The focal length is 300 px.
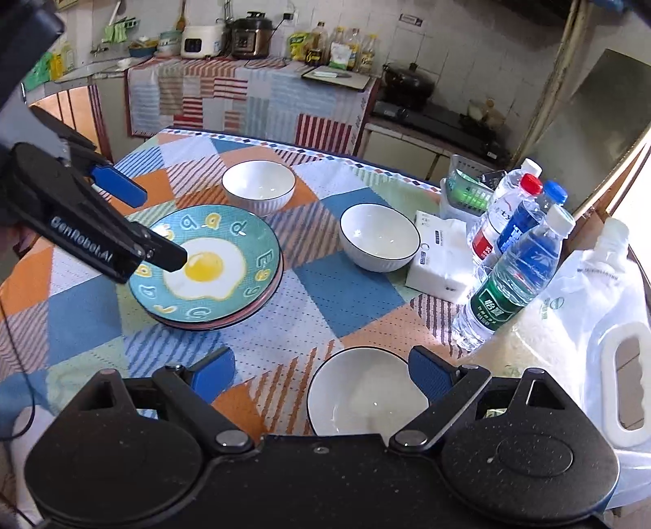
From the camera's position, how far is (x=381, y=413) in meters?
0.287

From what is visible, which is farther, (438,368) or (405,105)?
(405,105)

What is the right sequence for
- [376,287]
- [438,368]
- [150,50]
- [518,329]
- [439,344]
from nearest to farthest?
[438,368] < [518,329] < [439,344] < [376,287] < [150,50]

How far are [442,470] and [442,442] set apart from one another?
0.041 ft

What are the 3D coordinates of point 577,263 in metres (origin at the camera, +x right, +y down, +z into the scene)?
(0.241, -0.019, 0.208)

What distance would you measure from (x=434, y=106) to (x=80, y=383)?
1746 millimetres

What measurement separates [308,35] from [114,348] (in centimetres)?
167.6

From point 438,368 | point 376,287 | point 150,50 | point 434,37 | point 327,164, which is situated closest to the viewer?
point 438,368

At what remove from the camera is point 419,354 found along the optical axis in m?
0.122

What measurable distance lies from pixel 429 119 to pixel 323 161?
34.14 inches

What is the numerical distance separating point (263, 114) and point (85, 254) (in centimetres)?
139.1

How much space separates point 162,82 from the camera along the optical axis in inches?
45.75

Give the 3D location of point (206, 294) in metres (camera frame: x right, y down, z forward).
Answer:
(-0.138, 0.013, 0.346)

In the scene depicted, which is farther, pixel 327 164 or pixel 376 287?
pixel 327 164

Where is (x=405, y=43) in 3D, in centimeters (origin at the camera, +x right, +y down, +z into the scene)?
(43.9, -124.6, 116.8)

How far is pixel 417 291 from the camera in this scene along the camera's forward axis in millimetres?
432

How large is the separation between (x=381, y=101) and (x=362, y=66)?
1.130 ft

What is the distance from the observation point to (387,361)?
0.295 meters

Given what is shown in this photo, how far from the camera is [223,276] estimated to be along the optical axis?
36.6 cm

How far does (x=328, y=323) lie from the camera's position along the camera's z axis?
376 mm

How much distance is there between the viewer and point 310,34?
119.2 centimetres

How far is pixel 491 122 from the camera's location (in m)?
1.149

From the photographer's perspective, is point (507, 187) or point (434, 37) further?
point (434, 37)
